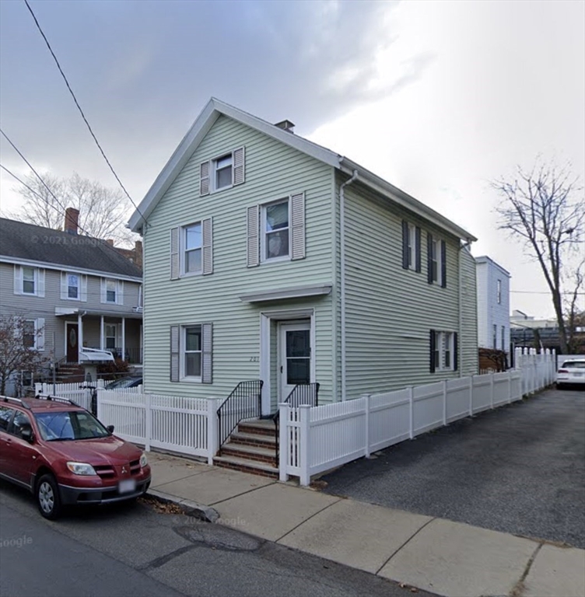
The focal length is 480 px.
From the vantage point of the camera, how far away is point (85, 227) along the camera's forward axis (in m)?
37.5

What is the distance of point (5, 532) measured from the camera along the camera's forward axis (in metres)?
5.95

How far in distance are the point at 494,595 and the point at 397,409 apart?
19.9ft

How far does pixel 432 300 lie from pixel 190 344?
23.9 feet

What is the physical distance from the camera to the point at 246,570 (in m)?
4.97

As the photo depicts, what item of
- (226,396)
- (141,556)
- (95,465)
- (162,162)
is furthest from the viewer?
(162,162)

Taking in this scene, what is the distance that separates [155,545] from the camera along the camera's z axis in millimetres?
5594

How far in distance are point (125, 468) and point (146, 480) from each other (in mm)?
452

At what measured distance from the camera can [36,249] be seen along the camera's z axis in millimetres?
27234

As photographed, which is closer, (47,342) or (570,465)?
(570,465)

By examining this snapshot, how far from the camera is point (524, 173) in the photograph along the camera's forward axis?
29.8 m

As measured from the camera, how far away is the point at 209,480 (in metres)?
8.26

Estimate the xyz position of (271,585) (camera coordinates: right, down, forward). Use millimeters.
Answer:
(-197, 2750, 4629)

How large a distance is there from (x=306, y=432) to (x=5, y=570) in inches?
172

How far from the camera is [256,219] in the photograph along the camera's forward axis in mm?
11852

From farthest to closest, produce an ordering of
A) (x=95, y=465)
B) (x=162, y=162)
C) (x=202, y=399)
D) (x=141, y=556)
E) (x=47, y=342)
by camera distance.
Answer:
1. (x=47, y=342)
2. (x=162, y=162)
3. (x=202, y=399)
4. (x=95, y=465)
5. (x=141, y=556)

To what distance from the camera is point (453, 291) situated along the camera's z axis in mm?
16344

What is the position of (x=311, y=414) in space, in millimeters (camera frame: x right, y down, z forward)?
(317, 1933, 8039)

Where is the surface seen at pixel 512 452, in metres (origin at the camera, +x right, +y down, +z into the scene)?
(4.48, 3.13, 9.85)

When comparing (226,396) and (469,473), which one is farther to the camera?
(226,396)

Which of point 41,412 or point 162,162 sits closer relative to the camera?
point 41,412

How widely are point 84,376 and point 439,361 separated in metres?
17.8

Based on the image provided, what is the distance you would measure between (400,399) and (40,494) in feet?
23.2
